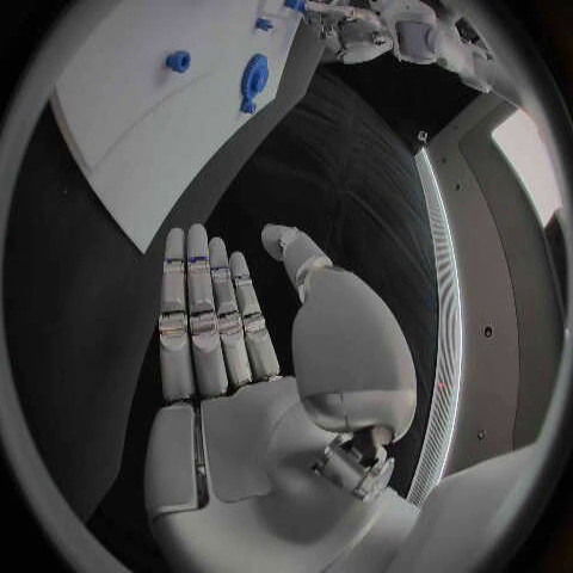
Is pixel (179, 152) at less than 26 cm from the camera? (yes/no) Yes.
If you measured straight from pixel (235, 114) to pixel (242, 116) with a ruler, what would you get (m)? Around 0.029 m.
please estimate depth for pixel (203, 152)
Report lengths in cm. Around 17.9 cm.
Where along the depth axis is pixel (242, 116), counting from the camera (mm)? Around 217 mm.
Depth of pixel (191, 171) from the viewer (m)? Around 0.175 m.
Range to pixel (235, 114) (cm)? Around 19.5 cm.
